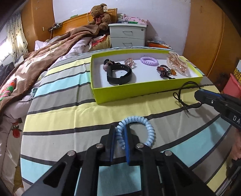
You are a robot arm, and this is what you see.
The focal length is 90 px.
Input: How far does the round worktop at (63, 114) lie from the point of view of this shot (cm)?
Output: 14.3cm
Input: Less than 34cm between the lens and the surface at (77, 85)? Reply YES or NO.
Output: YES
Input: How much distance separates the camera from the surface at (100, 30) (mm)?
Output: 824mm
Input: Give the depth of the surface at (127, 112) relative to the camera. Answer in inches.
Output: 5.7in
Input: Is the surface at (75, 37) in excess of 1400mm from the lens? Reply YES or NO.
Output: NO
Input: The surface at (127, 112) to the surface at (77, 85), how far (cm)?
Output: 12.4cm
